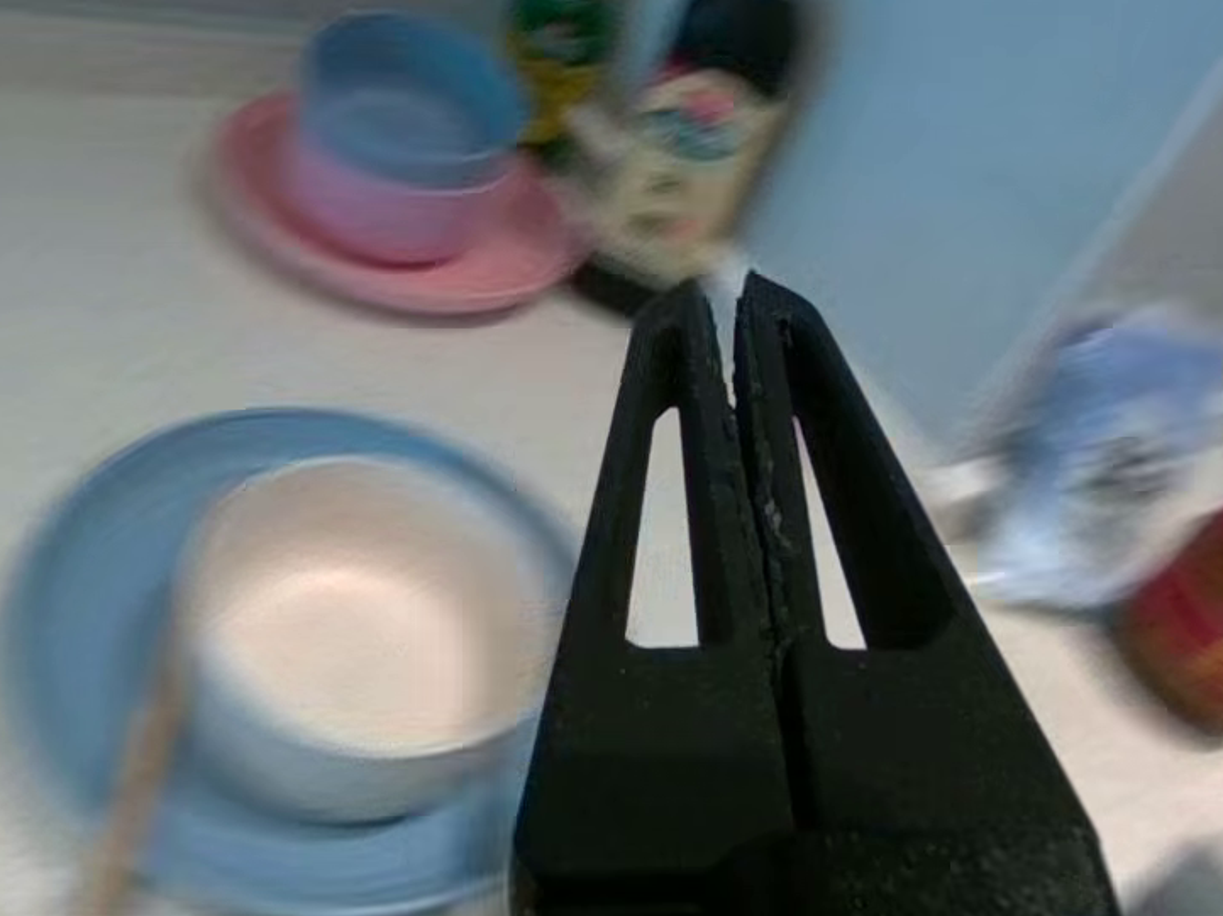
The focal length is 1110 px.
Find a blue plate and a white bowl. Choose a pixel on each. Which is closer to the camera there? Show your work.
Blue plate: at (244, 860), depth ≈ 29.5 cm
White bowl: at (373, 601), depth ≈ 36.1 cm
Depths: 29.5 < 36.1
Answer: blue plate
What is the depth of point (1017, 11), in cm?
47.7
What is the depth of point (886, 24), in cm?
53.9
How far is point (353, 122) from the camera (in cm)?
52.5
